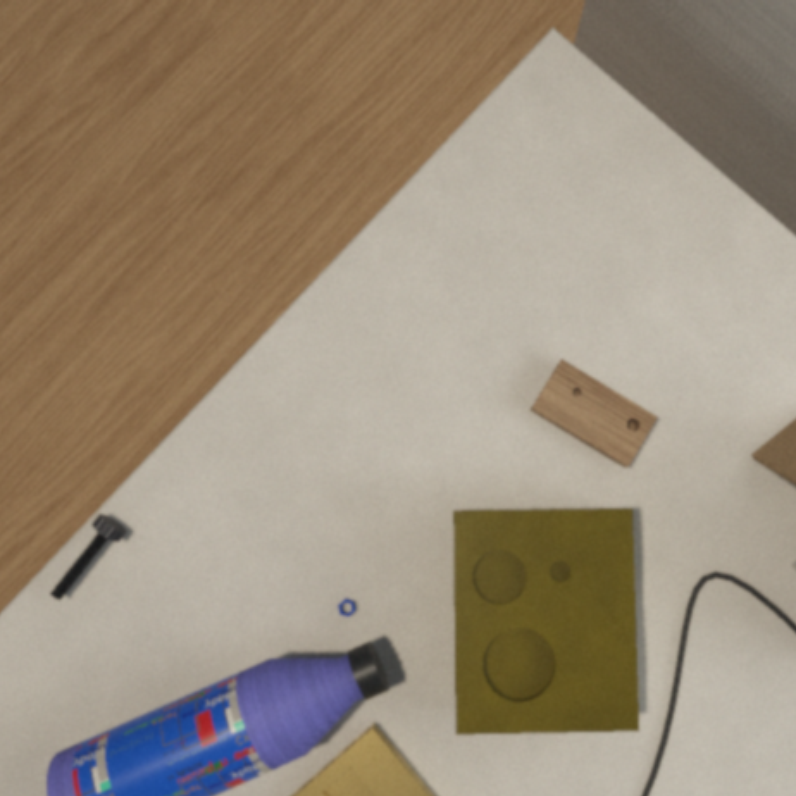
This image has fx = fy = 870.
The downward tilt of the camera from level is 82 degrees.
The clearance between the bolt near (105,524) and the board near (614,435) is 10.1 inches.
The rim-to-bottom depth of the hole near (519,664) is 0.3 inches.
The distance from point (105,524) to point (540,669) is 10.6 inches.
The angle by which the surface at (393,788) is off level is 0 degrees.
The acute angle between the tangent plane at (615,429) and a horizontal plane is 0 degrees.
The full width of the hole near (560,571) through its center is 0.5 inches.
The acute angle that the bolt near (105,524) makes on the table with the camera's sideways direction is 53 degrees.
